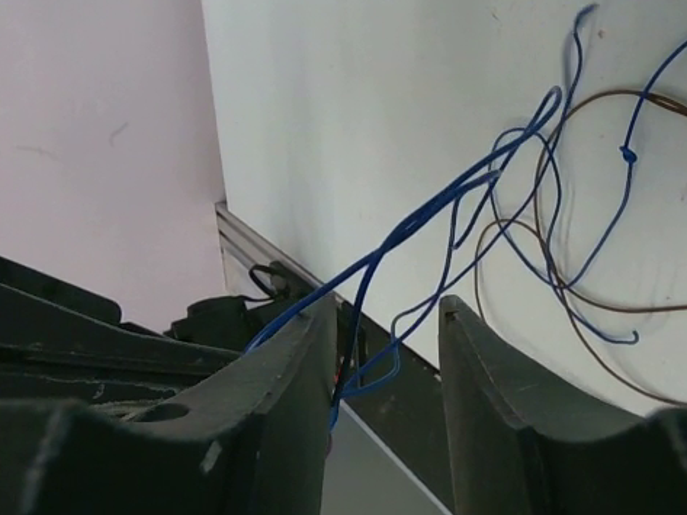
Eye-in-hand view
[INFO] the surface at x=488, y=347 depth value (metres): 0.102
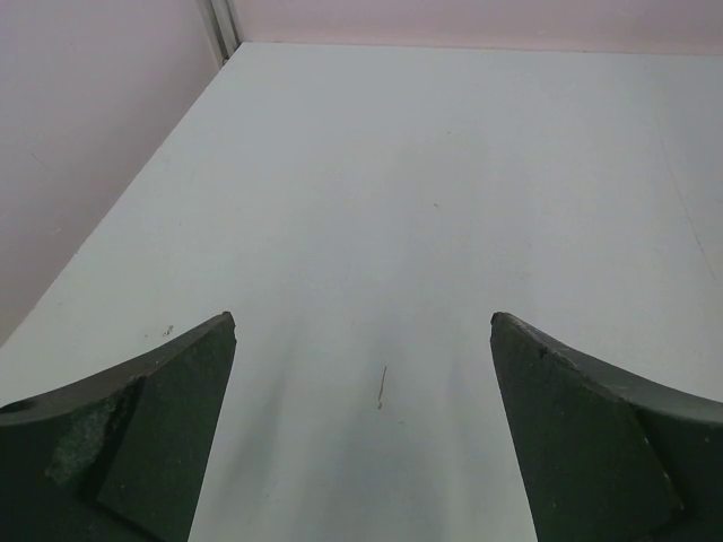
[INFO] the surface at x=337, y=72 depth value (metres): 0.462
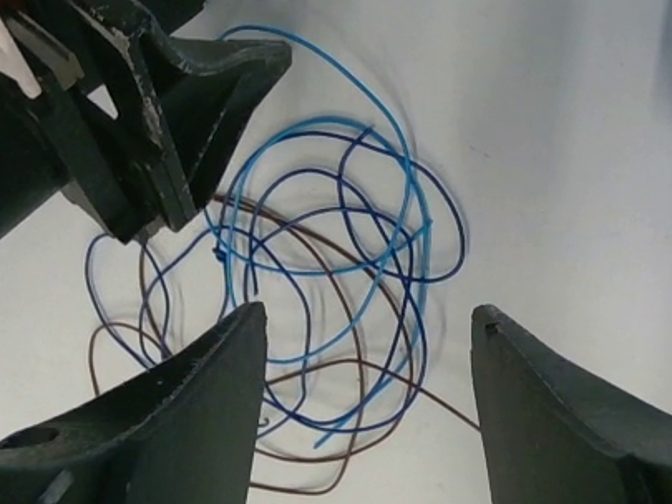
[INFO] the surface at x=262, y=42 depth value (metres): 0.241
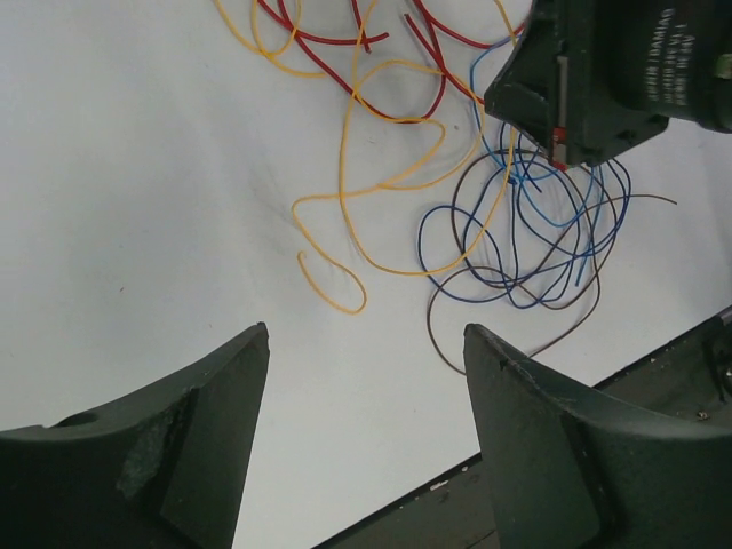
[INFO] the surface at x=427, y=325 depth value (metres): 0.337
